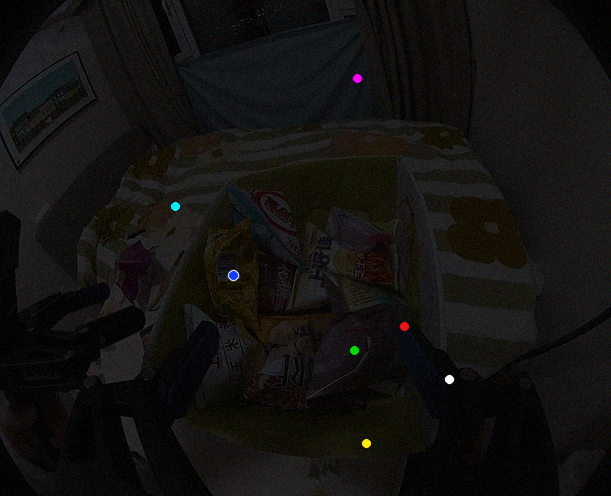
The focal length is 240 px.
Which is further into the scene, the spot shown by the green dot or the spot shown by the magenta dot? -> spot shown by the magenta dot
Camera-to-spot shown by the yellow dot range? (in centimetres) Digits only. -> 11.4
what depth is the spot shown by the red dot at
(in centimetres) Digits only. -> 10.4
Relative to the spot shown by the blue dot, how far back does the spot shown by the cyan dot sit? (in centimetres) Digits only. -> 69.4
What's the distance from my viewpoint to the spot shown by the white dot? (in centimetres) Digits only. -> 6.6
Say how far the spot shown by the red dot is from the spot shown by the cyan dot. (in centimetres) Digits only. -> 108.7
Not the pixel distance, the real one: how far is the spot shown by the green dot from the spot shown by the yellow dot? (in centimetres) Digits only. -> 7.0
